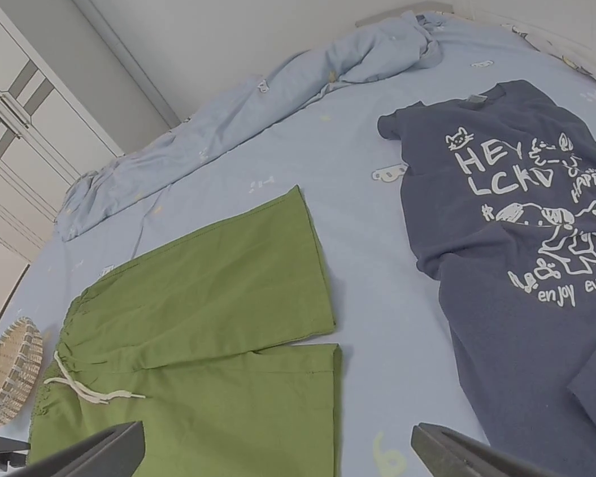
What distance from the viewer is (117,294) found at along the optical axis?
46.1 centimetres

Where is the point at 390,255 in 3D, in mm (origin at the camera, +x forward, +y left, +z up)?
(309, -99, -16)

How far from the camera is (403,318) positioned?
0.830 feet

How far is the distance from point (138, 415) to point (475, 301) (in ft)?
1.185

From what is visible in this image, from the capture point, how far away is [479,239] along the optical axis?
251 millimetres

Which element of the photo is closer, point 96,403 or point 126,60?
point 96,403

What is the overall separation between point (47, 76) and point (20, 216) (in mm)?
1070

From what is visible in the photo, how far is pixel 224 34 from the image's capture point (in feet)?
4.451

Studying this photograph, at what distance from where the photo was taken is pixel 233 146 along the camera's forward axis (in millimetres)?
708

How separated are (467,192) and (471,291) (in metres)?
0.138

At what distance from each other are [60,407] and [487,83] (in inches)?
35.41

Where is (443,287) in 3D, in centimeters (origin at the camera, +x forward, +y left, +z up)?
(23.6, -12.5, -3.9)

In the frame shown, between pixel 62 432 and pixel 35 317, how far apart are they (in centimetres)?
55.3

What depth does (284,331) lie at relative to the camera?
0.879 feet

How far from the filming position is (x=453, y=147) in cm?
35.5

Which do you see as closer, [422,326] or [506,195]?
[422,326]

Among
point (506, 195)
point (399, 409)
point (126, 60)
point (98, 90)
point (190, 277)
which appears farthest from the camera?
point (126, 60)

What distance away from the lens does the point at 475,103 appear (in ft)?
1.354

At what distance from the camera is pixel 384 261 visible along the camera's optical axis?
30.5 cm

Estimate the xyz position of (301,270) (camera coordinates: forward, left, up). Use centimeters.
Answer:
(32.1, -0.4, -3.5)

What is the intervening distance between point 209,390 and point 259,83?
2.481ft

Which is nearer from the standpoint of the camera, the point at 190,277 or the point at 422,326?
the point at 422,326

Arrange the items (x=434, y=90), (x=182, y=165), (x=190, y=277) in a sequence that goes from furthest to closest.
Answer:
(x=182, y=165)
(x=434, y=90)
(x=190, y=277)
